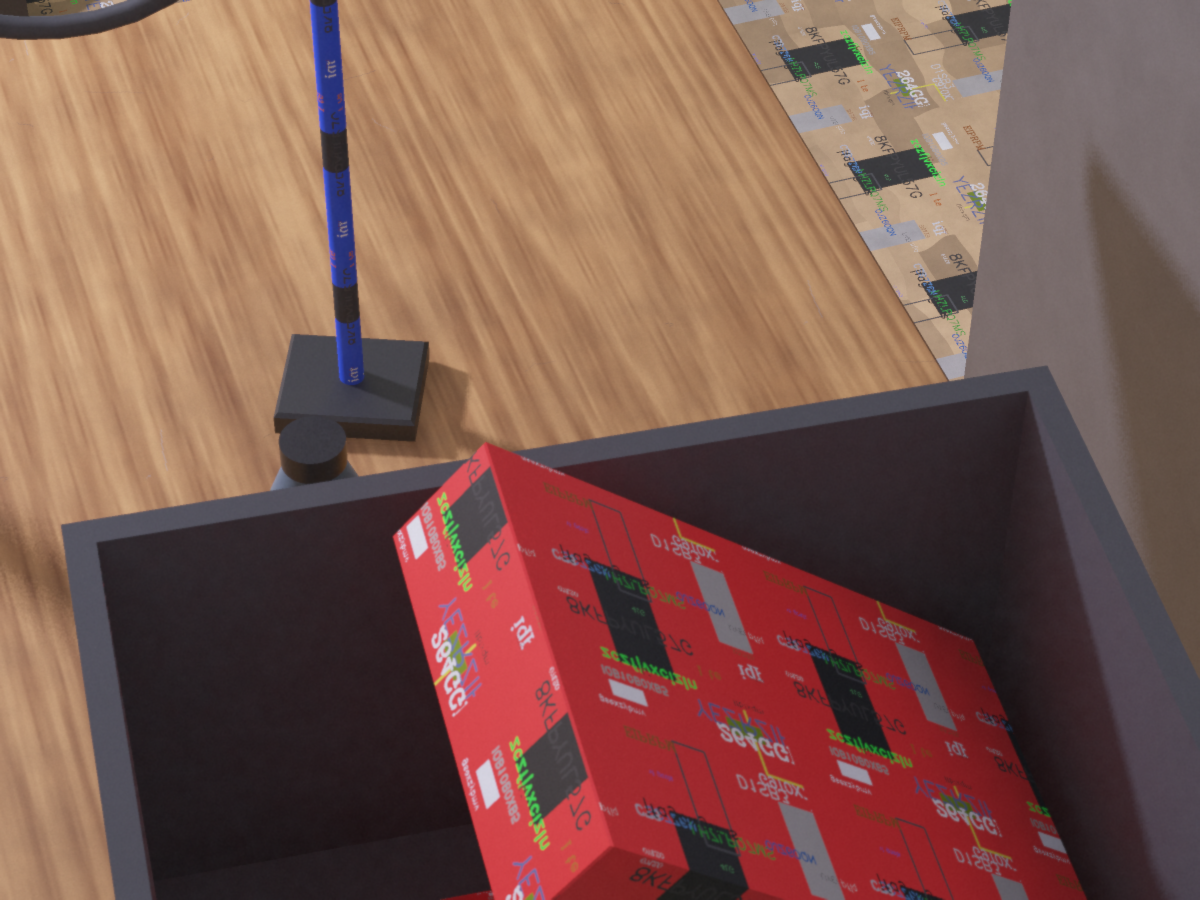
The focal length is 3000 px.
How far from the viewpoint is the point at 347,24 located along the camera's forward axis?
1736 mm

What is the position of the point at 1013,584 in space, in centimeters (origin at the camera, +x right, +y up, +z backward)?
(17.5, -5.7, -127.4)

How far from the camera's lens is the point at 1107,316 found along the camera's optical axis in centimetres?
195.3

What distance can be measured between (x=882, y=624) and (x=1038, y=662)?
7.8cm

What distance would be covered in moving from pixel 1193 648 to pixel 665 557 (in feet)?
2.908

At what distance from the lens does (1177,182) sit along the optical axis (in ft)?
5.929

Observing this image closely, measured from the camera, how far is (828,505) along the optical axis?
48.54 inches

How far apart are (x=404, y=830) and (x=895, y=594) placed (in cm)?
24.0

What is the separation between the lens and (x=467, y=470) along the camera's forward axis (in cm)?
110.6

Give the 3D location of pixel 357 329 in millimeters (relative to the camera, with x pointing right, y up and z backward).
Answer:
(-120, 59, -1482)

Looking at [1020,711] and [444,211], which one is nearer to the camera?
[1020,711]

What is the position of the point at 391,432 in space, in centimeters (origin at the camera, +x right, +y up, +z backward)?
(-10.4, 0.9, -149.3)

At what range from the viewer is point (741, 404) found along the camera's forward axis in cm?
151.8

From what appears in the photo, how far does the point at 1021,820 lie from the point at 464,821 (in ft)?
0.869

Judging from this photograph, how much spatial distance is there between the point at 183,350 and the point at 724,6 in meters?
1.684

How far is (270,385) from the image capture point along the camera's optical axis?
1526mm

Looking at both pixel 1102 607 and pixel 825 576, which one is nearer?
pixel 1102 607

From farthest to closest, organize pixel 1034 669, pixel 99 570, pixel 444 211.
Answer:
pixel 444 211 → pixel 1034 669 → pixel 99 570

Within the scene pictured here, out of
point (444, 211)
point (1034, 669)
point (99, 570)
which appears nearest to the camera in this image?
point (99, 570)

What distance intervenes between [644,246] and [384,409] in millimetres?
192

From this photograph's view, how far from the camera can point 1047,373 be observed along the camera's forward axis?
1.218 m

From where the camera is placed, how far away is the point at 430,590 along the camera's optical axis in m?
1.100

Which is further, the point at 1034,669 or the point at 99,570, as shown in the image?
the point at 1034,669
